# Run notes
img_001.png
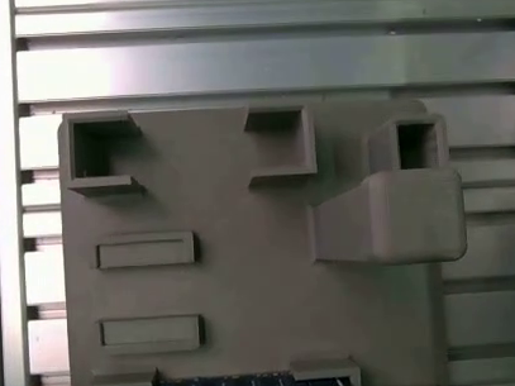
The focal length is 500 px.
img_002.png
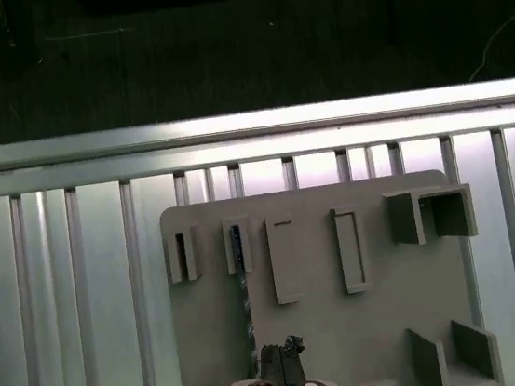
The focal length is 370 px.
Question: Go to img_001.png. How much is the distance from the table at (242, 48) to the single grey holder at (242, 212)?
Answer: 100 mm.

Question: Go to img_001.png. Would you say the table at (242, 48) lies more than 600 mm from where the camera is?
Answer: Nope.

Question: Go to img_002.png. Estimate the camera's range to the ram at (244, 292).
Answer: 247 mm.

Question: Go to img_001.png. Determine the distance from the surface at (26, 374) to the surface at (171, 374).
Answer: 85 mm.

